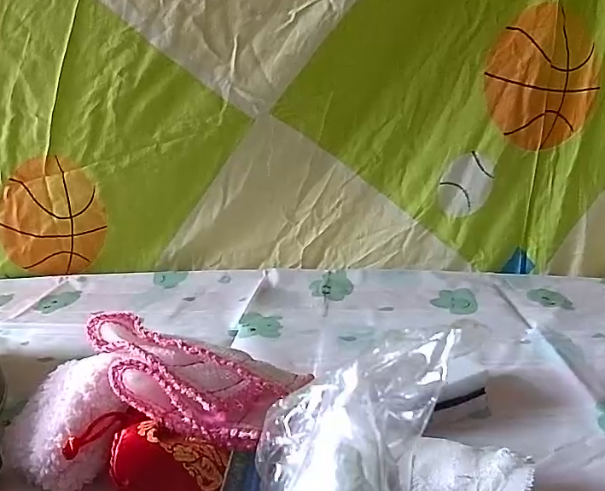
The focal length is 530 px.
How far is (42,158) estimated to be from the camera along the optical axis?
526mm

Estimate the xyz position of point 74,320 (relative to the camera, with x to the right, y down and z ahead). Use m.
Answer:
(-0.212, 0.064, 0.451)

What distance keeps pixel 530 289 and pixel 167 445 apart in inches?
16.67

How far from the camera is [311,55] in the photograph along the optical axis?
0.496 m

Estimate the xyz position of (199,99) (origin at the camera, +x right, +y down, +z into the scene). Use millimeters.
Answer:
(-102, -149, 509)

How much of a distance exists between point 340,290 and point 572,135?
301 millimetres

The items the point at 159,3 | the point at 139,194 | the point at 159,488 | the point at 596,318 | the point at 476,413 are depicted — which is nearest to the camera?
the point at 159,488

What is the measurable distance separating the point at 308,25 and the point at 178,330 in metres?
0.312

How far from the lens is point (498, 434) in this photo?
251 mm

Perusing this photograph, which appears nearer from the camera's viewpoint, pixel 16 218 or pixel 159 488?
pixel 159 488

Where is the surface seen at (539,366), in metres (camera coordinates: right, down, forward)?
(0.163, 0.079, 0.326)

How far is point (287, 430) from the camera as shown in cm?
10.5

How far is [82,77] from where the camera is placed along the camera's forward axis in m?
0.502

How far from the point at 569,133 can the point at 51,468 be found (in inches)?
21.50

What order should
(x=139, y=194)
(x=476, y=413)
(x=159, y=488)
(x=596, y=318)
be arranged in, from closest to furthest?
(x=159, y=488) → (x=476, y=413) → (x=596, y=318) → (x=139, y=194)

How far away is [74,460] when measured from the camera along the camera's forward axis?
19.2 centimetres

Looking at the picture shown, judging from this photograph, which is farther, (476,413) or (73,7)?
(73,7)

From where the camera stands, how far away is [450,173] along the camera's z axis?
529 mm

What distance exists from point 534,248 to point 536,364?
24.1 centimetres

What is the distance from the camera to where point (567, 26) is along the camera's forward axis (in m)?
0.475

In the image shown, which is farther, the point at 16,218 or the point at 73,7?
the point at 16,218

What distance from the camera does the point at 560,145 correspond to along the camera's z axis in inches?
19.98

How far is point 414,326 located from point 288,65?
0.278 m
